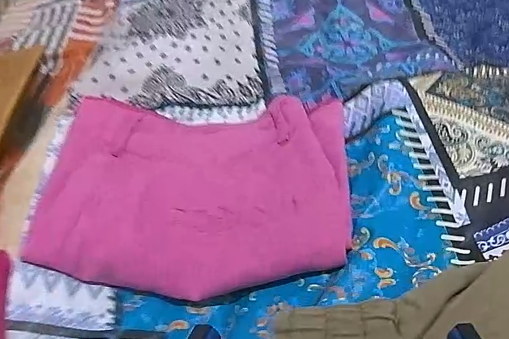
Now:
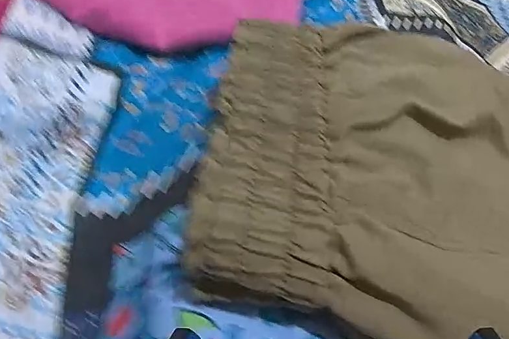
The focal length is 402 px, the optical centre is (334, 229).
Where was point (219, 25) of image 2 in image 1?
[259, 261]
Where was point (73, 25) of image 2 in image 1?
[85, 285]
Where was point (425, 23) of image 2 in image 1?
out of view
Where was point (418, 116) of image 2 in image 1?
out of view
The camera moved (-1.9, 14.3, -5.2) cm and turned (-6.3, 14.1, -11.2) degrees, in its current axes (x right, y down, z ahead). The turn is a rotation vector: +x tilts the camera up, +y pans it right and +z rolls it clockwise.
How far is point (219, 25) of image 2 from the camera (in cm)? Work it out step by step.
In image 1: (259, 261)
Lens distortion: too large to triangulate
Estimated depth ≈ 29.1 cm
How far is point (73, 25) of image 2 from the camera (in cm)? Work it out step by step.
In image 1: (85, 285)
Lens distortion: too large to triangulate
Estimated depth ≈ 24.7 cm
